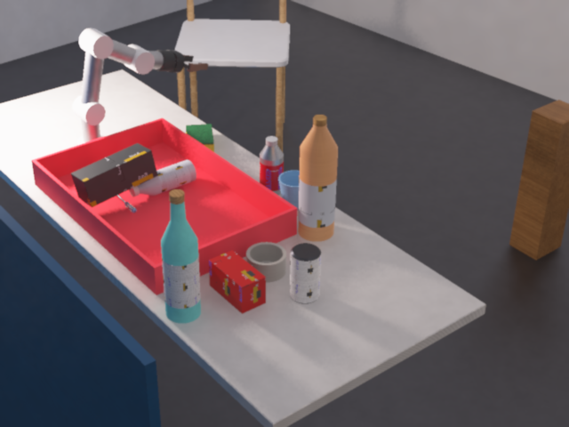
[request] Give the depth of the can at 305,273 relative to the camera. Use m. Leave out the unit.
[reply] 2.02
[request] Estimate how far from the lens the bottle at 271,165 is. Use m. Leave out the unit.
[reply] 2.39
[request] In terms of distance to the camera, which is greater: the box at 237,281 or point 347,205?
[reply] point 347,205
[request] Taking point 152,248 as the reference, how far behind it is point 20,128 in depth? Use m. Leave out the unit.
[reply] 0.51
